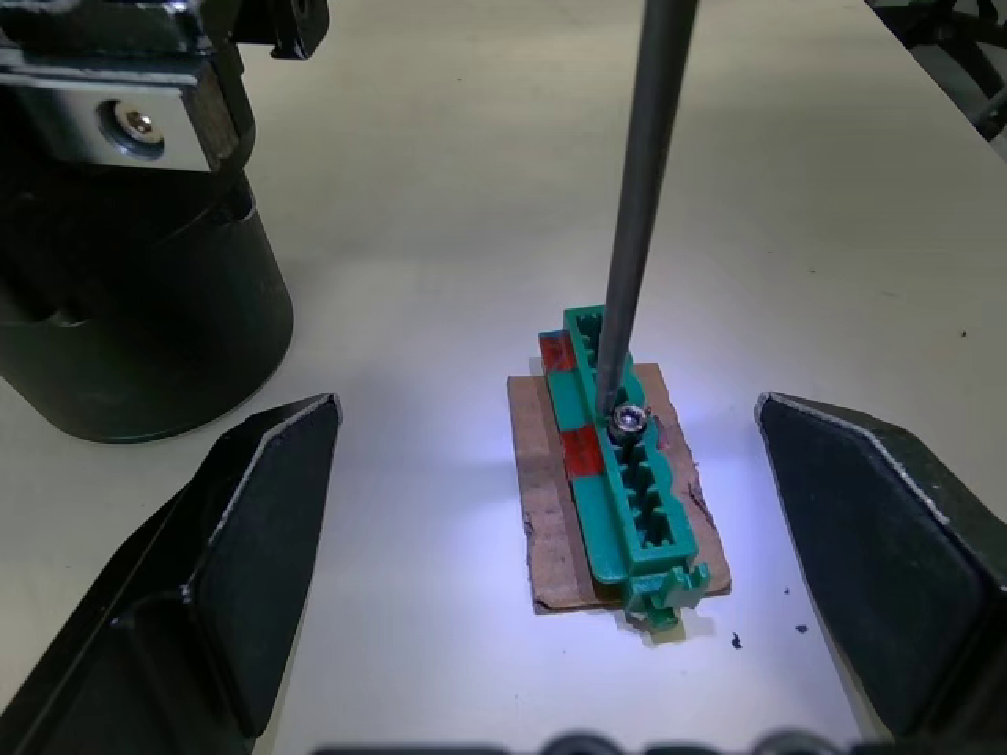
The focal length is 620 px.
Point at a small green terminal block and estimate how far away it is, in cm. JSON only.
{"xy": [634, 526], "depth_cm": 8.3}
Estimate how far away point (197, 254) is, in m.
0.088
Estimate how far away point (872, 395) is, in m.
0.103
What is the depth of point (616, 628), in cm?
8.4
